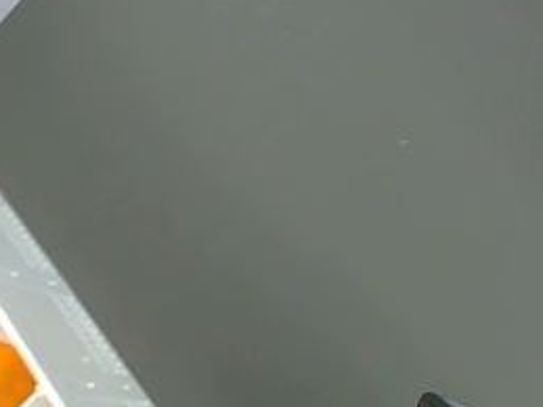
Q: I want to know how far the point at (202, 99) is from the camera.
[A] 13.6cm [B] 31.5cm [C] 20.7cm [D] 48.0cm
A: D
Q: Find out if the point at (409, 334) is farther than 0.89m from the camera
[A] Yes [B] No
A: B
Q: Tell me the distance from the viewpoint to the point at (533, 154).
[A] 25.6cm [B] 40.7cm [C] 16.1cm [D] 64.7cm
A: B
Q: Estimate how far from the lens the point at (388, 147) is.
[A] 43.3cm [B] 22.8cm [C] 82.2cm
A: A
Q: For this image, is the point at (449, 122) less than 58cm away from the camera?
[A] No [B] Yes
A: B
